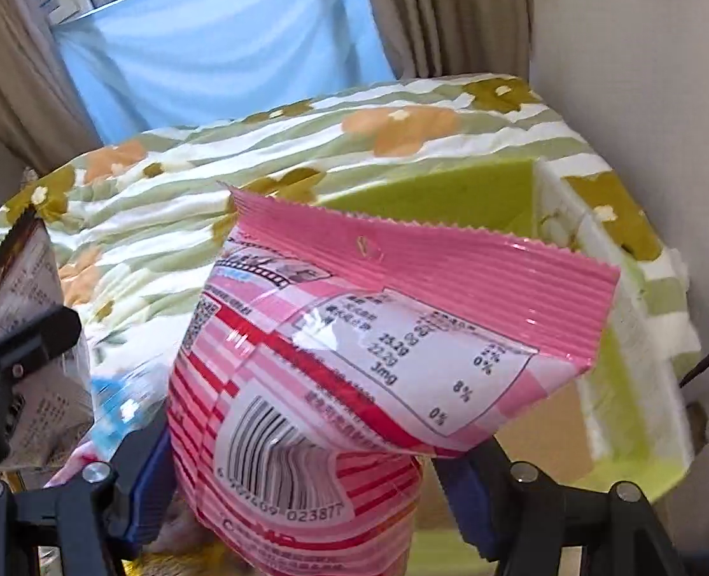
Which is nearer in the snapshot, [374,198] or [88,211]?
[374,198]

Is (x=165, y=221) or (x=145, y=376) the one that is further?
(x=165, y=221)

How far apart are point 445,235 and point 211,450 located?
6.7cm

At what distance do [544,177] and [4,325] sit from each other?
397 mm

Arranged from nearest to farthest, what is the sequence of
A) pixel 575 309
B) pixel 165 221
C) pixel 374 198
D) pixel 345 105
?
1. pixel 575 309
2. pixel 374 198
3. pixel 165 221
4. pixel 345 105

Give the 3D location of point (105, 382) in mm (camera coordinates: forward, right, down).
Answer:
(290, -220, 85)

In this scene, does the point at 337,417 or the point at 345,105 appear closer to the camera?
the point at 337,417

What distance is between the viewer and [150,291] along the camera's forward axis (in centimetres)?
78.0

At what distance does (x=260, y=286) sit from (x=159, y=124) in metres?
1.644

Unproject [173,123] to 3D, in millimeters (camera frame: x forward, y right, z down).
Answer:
(1384, -725, -685)

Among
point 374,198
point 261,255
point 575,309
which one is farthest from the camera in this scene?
point 374,198

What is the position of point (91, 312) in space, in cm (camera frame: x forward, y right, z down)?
(78.5, -62.5, 5.7)

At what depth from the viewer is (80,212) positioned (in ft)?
3.285

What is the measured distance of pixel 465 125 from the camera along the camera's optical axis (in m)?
0.902

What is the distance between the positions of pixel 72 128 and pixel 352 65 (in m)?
1.118

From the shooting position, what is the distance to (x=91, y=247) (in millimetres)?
939

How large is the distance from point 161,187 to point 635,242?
113.9 cm

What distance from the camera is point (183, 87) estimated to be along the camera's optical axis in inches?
50.57

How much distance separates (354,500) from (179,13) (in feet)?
5.136

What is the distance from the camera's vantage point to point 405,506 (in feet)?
0.290

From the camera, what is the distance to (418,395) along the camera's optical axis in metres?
0.066

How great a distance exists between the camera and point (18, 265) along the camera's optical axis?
10.1cm

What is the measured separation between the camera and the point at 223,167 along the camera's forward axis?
981 millimetres
